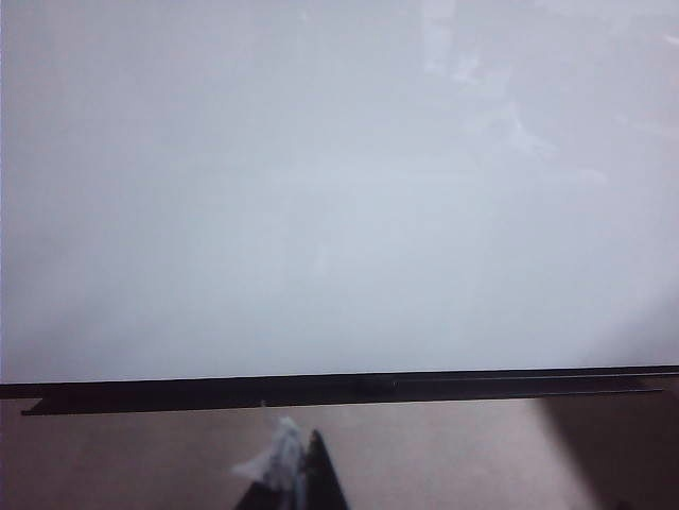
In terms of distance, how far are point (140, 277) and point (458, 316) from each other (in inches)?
11.32

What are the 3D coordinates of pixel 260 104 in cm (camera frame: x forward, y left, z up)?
(36.0, 6.6, 11.3)

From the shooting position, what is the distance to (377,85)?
0.362m

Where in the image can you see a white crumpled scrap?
[278, 452]

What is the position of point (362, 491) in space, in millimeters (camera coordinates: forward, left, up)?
(364, -10, -177)

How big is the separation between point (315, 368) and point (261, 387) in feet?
0.179

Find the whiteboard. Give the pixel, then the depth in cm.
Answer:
[319,191], 39.2 cm

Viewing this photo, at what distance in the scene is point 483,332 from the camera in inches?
18.37

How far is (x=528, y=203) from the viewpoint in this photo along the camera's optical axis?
0.414 metres

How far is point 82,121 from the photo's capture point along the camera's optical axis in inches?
13.97

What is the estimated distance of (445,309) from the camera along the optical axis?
45.2 cm

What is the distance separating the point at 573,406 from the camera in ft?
1.513

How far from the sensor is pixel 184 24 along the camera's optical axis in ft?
1.096

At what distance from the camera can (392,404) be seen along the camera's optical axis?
0.454 meters

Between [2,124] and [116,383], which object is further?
[116,383]

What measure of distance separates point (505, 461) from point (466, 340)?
113mm

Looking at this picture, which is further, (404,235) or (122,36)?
(404,235)

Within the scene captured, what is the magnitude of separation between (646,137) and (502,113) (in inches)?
5.06
